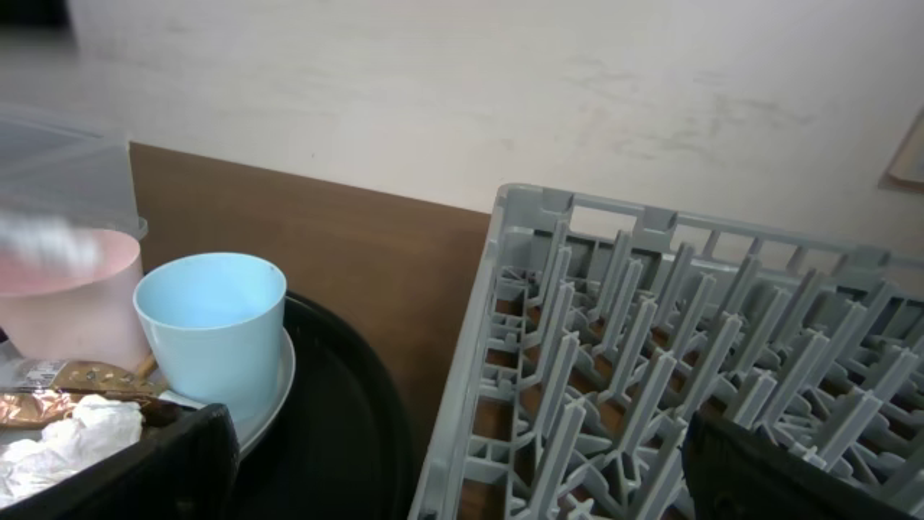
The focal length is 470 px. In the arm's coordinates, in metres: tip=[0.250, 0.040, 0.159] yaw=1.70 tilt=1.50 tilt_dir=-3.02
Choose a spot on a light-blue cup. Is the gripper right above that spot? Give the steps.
Light-blue cup: at (210, 298)
Where the gripper would land: below the picture
Gap right in the picture ≈ -0.146 m
Gap up in the picture ≈ 0.178 m
Picture right, in the arm's axes = (cos(yaw), sin(yaw)) = (cos(1.70), sin(1.70)) = (-0.129, 0.992)
Picture up, in the arm's axes = (-sin(yaw), cos(yaw)) = (-0.992, -0.129)
Move = gap right * picture right + gap up * picture up = -0.146 * (-0.129, 0.992) + 0.178 * (-0.992, -0.129) = (-0.158, -0.168) m
Goal = tip + move = (0.250, 0.040) + (-0.158, -0.168) = (0.092, -0.128) m
Length of the move = sqrt((-0.158)^2 + (-0.168)^2) = 0.231 m
Lined up (within 0.02 m)? 0.231 >= 0.02, so no
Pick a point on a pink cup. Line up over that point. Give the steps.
Pink cup: at (68, 318)
Where the gripper would land: below the picture
Gap right in the picture ≈ -0.199 m
Gap up in the picture ≈ 0.135 m
Picture right, in the arm's axes = (cos(yaw), sin(yaw)) = (cos(1.70), sin(1.70)) = (-0.129, 0.992)
Picture up, in the arm's axes = (-sin(yaw), cos(yaw)) = (-0.992, -0.129)
Move = gap right * picture right + gap up * picture up = -0.199 * (-0.129, 0.992) + 0.135 * (-0.992, -0.129) = (-0.108, -0.215) m
Goal = tip + move = (0.250, 0.040) + (-0.108, -0.215) = (0.142, -0.175) m
Length of the move = sqrt((-0.108)^2 + (-0.215)^2) = 0.241 m
Lined up before moving (within 0.02 m)? 0.241 >= 0.02, so no
